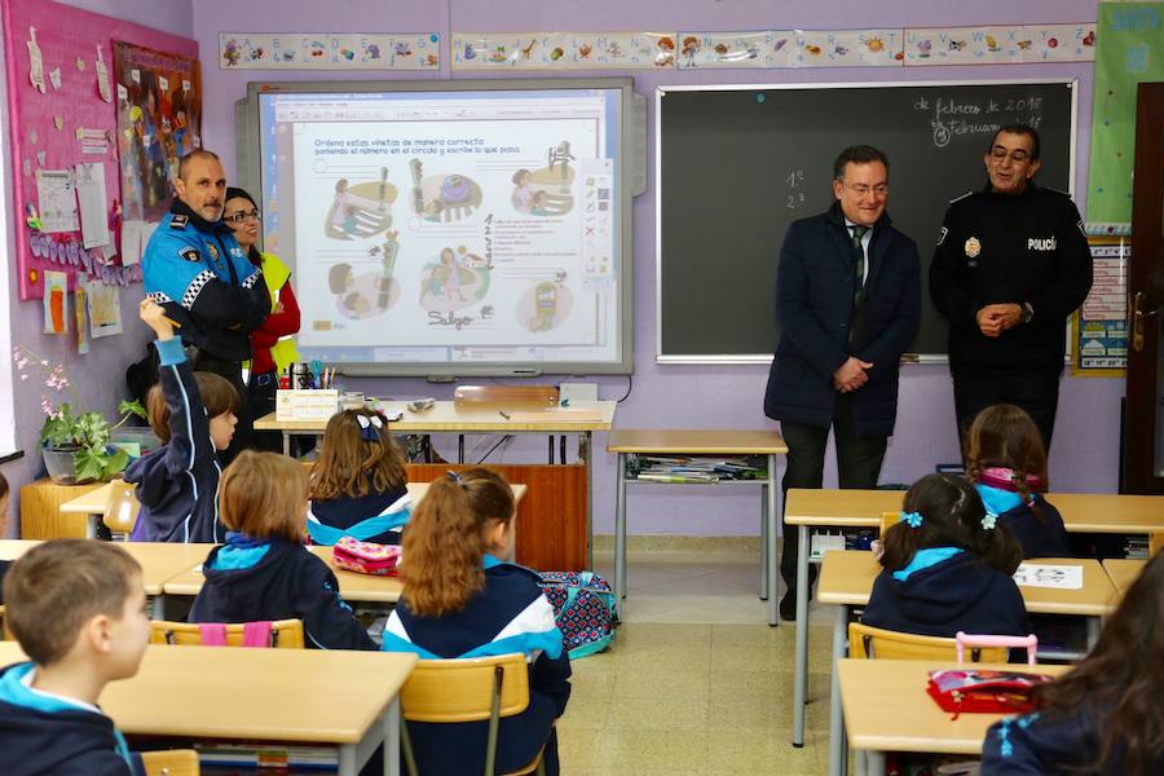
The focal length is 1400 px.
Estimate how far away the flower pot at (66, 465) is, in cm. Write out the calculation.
Opposite edges: (42, 448), (93, 480)
Physical size ≈ 21.6 cm
Size in the image = √((93 − 42)² + (480 − 448)²) = 60 px
Depth = focal length × physical size ÷ size in the image = 1400 × 21.6 ÷ 60 = 504.0 cm
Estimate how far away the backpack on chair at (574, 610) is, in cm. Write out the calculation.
Opposite edges: (568, 571), (601, 652)
Physical size ≈ 30.9 cm
Size in the image = √((601 − 568)² + (652 − 571)²) = 87 px
Depth = focal length × physical size ÷ size in the image = 1400 × 30.9 ÷ 87 = 497.2 cm
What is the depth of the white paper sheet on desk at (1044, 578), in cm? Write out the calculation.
Opposite edges: (1014, 575), (1083, 577)
Physical size ≈ 17.0 cm
Size in the image = √((1083 − 1014)² + (577 − 575)²) = 69 px
Depth = focal length × physical size ÷ size in the image = 1400 × 17.0 ÷ 69 = 344.9 cm
